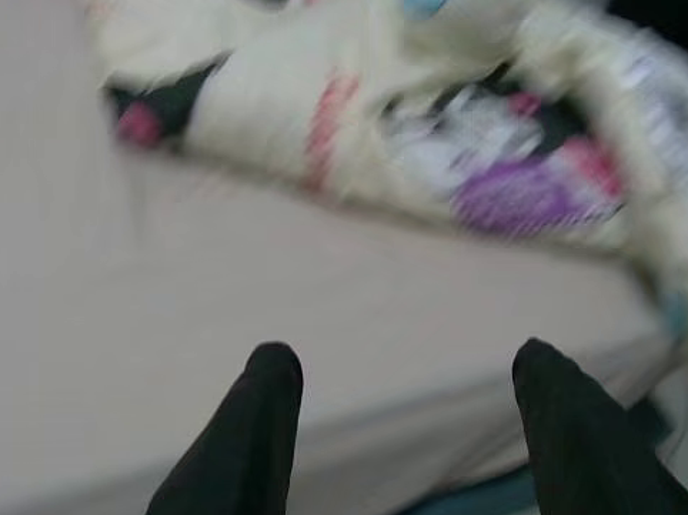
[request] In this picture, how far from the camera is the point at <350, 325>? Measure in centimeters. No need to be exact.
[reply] approximately 47 centimeters
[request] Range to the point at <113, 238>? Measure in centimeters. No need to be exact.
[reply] approximately 52 centimeters
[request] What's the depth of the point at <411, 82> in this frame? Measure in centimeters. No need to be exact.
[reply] approximately 57 centimeters
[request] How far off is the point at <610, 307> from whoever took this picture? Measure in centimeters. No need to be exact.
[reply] approximately 51 centimeters
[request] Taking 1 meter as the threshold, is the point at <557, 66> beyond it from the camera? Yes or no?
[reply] no
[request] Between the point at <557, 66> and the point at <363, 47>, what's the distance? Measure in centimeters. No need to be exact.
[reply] approximately 19 centimeters
